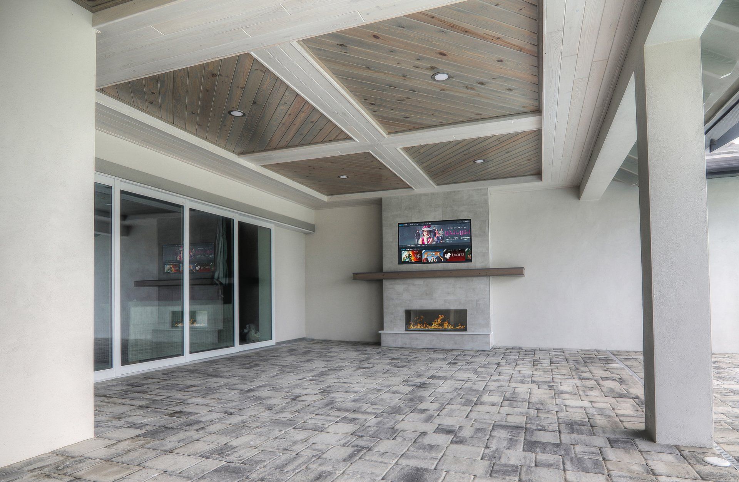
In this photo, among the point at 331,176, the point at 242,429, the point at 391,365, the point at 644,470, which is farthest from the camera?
the point at 331,176

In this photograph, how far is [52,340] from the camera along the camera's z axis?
304cm

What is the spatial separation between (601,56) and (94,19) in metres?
3.90

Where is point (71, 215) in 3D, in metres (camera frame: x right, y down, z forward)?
(-2.07, -0.18, 3.23)

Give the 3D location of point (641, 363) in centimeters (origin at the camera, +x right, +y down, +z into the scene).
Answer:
(388, 175, 663)

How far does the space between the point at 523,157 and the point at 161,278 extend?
540 centimetres

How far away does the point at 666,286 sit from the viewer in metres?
3.14

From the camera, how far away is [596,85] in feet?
14.1

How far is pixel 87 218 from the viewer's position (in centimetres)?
334

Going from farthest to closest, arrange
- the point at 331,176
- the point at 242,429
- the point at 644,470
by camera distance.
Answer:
the point at 331,176
the point at 242,429
the point at 644,470

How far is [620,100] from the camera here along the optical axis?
419 centimetres

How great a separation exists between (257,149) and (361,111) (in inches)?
79.6

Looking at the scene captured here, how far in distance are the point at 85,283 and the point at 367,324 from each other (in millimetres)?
6927

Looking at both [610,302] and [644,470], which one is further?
[610,302]

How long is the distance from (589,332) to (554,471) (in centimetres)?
620

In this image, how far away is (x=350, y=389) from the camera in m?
5.02

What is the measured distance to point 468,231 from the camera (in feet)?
28.8

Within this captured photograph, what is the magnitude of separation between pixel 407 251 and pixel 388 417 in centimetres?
546

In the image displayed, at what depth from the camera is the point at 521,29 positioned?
350 cm

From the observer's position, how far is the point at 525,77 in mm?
4297

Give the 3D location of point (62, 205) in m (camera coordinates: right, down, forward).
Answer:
(-2.10, -0.25, 3.17)

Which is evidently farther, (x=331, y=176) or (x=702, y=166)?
(x=331, y=176)

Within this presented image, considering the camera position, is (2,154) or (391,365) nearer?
(2,154)
